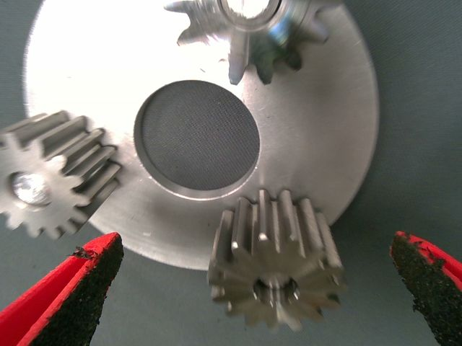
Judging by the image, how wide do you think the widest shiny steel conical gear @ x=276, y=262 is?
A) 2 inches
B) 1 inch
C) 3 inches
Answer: A
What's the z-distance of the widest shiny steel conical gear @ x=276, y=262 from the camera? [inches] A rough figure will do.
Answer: 4 inches.
